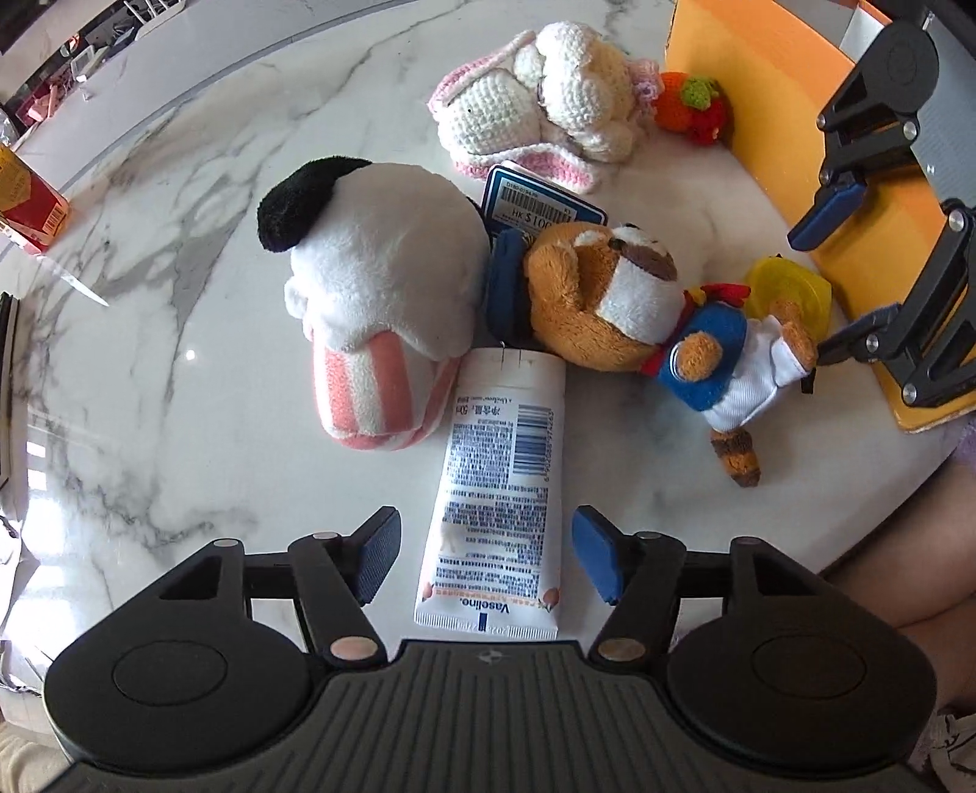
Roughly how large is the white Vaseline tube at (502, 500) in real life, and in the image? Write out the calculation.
True size: about 10.0 cm
Edges: (484, 632), (523, 351)
Size in the image = sqrt((523 - 484)^2 + (632 - 351)^2) = 284 px
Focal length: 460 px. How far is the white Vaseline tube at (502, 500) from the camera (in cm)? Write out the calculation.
Distance from the camera = focal length * true size / size in the image = 460 * 10.0 / 284 = 16.2 cm
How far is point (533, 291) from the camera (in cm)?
15.0
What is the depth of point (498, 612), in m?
0.145
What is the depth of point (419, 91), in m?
0.250
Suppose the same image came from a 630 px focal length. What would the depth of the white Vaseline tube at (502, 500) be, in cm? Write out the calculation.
Distance from the camera = focal length * true size / size in the image = 630 * 10.0 / 284 = 22.2 cm
